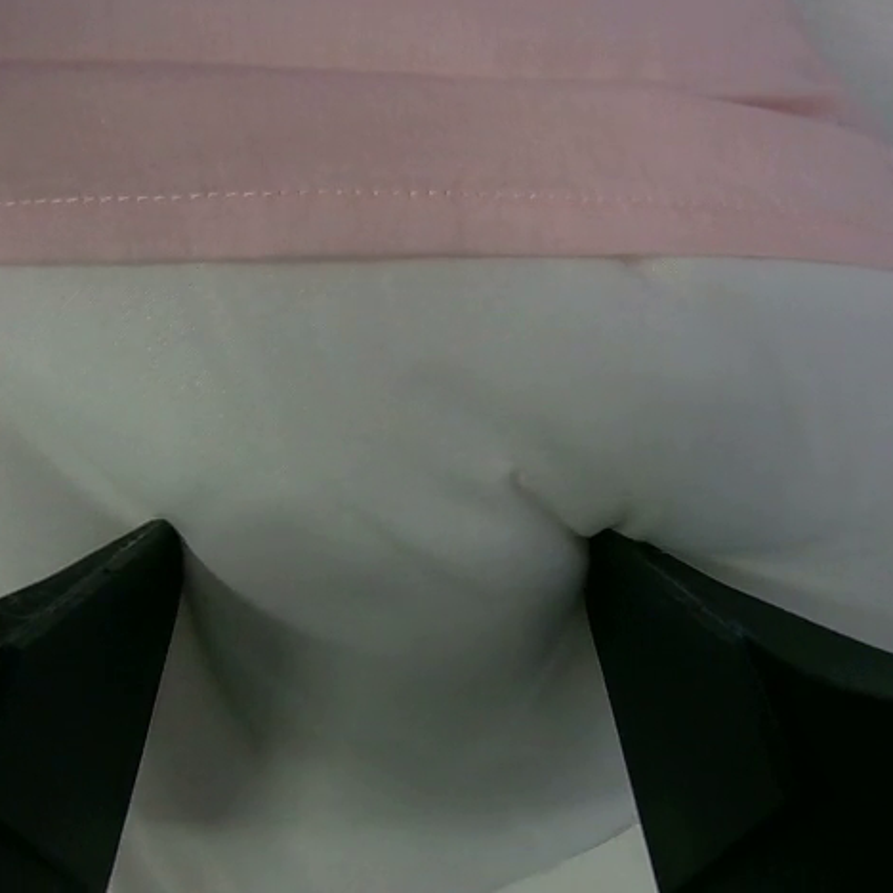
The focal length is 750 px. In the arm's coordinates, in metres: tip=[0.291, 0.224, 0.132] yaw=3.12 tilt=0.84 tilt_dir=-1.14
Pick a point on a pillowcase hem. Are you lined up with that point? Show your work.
Pillowcase hem: at (350, 168)
Where the gripper would land if lowered straight down: (368, 527)
Gap right in the image ≈ 0.006 m (as if seen from straight overhead; perspective puts the point's pixel left of the landing spot)
Gap up in the image ≈ 0.064 m
Image right, in the arm's axes = (cos(yaw), sin(yaw)) = (cos(3.12), sin(3.12)) = (-1.000, 0.022)
Image up, in the arm's axes = (-sin(yaw), cos(yaw)) = (-0.022, -1.000)
Move = gap right × image right + gap up × image up = 0.006 × (-1.000, 0.022) + 0.064 × (-0.022, -1.000) = (-0.007, -0.064) m
New position = tip + move = (0.291, 0.224) + (-0.007, -0.064) = (0.284, 0.160) m
Length of the move = √((-0.007)² + (-0.064)²) = 0.064 m
Lined up (within 0.02 m)? 0.064 ≥ 0.02, so no
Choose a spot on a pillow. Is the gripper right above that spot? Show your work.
Pillow: at (390, 397)
Where the gripper would land if lowered straight down: (368, 527)
Gap right in the image ≈ 0.014 m
Gap up in the image ≈ 0.027 m
Image right, in the arm's axes = (cos(yaw), sin(yaw)) = (cos(3.12), sin(3.12)) = (-1.000, 0.022)
Image up, in the arm's axes = (-sin(yaw), cos(yaw)) = (-0.022, -1.000)
Move = gap right × image right + gap up × image up = 0.014 × (-1.000, 0.022) + 0.027 × (-0.022, -1.000) = (-0.015, -0.027) m
New position = tip + move = (0.291, 0.224) + (-0.015, -0.027) = (0.276, 0.197) m
Length of the move = √((-0.015)² + (-0.027)²) = 0.031 m
Lined up (within 0.02 m)? 0.031 ≥ 0.02, so no
